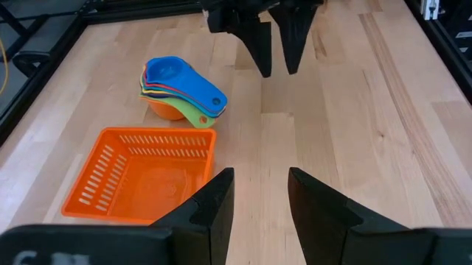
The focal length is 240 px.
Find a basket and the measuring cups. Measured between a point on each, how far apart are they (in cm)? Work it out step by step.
Basket: at (141, 173), depth ~ 32.5 cm
Measuring cups: at (181, 91), depth ~ 31.3 cm
Offset in the image plane ~ 12.4 cm
Depth offset = 32.5 - 31.3 = 1.2 cm
Total distance = sqrt(offset in the image plane**2 + depth offset**2) = sqrt(12.4**2 + 1.2**2) = 12.5 cm
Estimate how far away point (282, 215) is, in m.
0.271
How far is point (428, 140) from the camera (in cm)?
29.9
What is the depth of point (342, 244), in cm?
6.0
